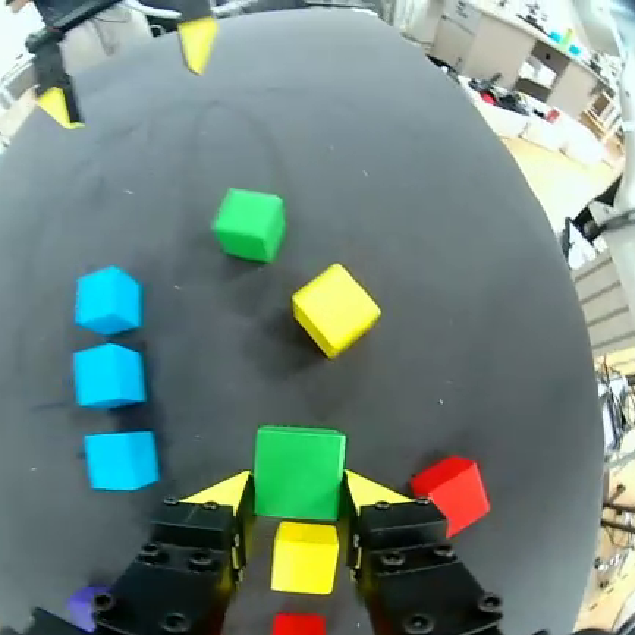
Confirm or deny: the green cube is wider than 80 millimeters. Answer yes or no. No.
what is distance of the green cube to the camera ~102 millimeters.
